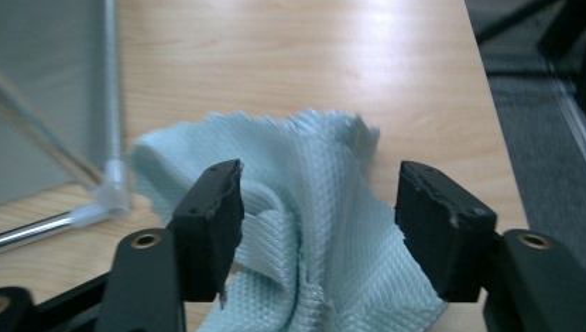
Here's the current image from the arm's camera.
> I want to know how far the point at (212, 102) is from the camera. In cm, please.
around 22 centimeters
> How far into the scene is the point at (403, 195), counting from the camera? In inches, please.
around 4 inches
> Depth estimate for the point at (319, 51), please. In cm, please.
around 25 centimeters
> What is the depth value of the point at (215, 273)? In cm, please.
around 7 centimeters
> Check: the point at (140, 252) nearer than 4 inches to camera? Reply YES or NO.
YES
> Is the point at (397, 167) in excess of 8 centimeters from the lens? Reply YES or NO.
YES
